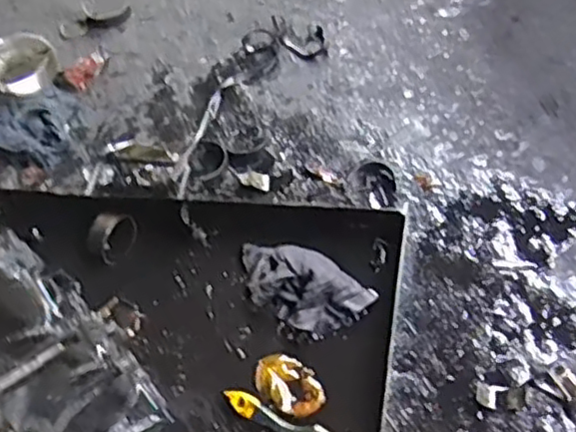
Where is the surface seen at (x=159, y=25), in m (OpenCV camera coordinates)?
(-0.207, -0.316, 1.183)

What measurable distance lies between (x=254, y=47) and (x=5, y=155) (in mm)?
401

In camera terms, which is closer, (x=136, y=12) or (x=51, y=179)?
(x=51, y=179)

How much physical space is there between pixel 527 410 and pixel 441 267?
0.211 m

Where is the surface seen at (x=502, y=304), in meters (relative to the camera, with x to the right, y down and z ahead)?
(0.272, 0.113, 0.818)

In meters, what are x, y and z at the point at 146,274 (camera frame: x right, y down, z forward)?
(-0.180, 0.078, 0.926)

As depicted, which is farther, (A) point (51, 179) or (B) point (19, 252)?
(A) point (51, 179)

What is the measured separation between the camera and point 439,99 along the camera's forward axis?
1009 millimetres

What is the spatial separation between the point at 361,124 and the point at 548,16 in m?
0.378

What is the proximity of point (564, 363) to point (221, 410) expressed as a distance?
41.6 centimetres

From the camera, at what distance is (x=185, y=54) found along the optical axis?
113.3 cm

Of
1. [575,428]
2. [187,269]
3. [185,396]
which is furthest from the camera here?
[187,269]

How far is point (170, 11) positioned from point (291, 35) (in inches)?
8.75

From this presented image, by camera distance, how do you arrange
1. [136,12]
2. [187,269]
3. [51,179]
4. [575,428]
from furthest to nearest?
[136,12] > [51,179] > [187,269] > [575,428]

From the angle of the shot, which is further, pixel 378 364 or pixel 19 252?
pixel 378 364

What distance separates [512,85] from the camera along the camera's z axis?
1002 mm

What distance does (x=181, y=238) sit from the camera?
0.931 metres

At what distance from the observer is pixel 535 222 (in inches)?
34.20

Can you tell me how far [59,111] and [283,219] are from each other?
42.0 centimetres

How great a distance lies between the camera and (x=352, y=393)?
2.575ft

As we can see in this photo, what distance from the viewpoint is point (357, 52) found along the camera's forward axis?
108.3 centimetres

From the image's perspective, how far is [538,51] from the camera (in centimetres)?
102.9

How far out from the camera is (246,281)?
0.883 metres
